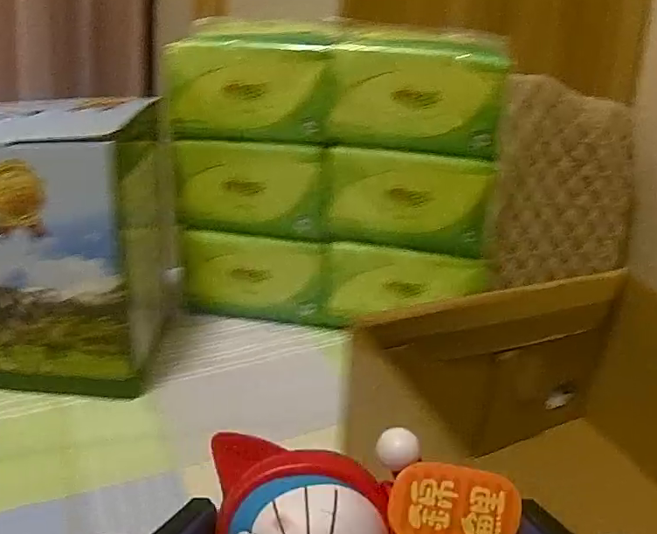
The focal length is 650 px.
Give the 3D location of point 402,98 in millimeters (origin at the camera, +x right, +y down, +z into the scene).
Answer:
(53, -127, 474)

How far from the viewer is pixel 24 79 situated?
3.901 ft

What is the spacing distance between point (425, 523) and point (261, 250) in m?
0.43

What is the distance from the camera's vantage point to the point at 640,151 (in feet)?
2.94

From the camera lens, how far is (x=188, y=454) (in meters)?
0.42

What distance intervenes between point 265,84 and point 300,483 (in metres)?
0.40

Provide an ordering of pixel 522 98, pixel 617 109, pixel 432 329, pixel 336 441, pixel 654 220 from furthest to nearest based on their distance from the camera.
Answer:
pixel 654 220 → pixel 617 109 → pixel 522 98 → pixel 336 441 → pixel 432 329

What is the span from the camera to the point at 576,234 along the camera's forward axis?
823 millimetres

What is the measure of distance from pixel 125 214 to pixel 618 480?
0.38m

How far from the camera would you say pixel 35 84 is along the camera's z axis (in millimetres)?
1209

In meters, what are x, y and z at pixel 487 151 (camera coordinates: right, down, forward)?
(0.119, -0.089, 0.479)

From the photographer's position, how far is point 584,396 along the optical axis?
456mm

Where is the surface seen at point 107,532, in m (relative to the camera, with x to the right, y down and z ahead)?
(-0.136, 0.155, 0.352)

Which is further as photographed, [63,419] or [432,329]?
[63,419]

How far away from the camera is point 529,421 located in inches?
17.07

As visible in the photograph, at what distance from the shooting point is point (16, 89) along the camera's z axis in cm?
119.5

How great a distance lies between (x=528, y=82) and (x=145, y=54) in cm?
87.6

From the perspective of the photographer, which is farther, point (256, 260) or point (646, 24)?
point (646, 24)

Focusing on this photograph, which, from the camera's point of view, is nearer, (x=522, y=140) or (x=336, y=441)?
(x=336, y=441)

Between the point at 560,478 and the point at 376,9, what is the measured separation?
48.8 cm

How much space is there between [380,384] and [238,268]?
270mm

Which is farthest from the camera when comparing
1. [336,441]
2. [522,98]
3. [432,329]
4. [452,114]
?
[522,98]

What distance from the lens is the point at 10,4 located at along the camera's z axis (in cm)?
112.0
